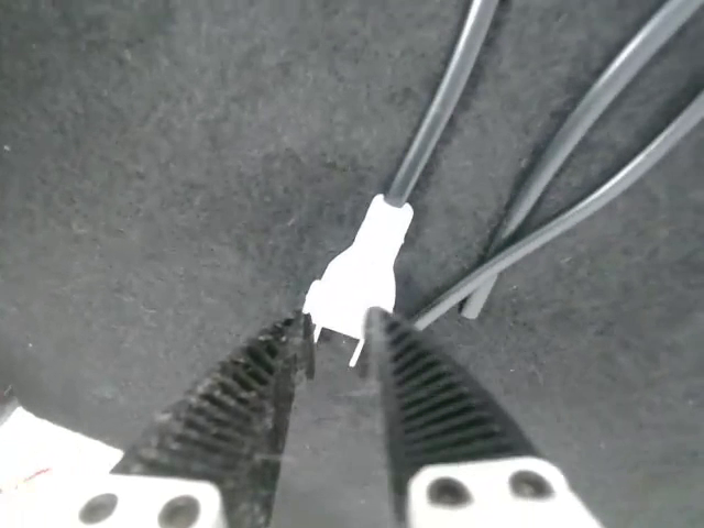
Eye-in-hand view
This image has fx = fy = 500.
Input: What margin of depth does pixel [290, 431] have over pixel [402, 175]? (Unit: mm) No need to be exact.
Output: Depth difference is 66mm.
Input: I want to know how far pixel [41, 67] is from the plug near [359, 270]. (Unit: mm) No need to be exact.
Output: Close to 87mm.
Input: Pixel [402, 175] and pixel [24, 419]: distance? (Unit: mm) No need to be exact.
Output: I get 185mm.
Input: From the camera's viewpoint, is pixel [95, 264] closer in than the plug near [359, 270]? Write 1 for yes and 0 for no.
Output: 0
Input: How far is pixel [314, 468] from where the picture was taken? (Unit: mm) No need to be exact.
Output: Maybe 192mm.
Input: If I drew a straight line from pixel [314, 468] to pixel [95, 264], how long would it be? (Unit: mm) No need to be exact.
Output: 109mm or so.
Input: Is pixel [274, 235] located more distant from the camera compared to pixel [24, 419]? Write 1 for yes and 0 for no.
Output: 0
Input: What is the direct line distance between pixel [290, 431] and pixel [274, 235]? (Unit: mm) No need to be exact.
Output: 84mm
